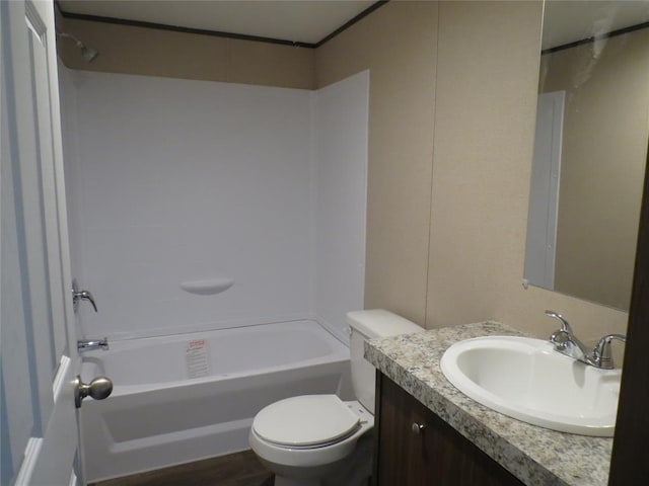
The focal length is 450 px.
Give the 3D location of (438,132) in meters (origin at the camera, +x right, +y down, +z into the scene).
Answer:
(0.49, -0.48, 1.94)

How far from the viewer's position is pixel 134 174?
2848 millimetres

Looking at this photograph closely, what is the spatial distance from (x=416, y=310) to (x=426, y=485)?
3.28ft

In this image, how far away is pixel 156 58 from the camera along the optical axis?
9.17ft

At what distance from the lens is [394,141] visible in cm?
227

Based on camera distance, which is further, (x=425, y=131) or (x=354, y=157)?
(x=354, y=157)

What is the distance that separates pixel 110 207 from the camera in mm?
2811

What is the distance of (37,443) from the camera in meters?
0.65

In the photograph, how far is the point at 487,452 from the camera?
975 mm

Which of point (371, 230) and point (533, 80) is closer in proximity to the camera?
point (533, 80)

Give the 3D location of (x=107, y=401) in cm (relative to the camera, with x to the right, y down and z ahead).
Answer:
(-107, 79, 223)

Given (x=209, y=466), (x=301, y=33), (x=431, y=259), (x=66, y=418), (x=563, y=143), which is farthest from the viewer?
(x=301, y=33)

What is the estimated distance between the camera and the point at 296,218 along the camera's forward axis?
3291 millimetres

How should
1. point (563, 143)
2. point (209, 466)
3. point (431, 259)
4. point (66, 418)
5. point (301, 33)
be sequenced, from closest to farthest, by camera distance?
point (66, 418) < point (563, 143) < point (431, 259) < point (209, 466) < point (301, 33)

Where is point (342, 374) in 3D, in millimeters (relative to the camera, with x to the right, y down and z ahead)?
(106, 782, 2686)

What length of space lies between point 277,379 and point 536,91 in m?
1.89

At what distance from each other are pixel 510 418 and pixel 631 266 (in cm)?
57

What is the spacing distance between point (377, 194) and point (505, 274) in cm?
98

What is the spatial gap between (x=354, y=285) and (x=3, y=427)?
7.65 feet

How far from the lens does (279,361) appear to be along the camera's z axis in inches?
128

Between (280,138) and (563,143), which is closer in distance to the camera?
(563,143)

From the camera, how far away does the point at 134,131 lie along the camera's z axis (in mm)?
2812

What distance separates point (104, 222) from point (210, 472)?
1.60m
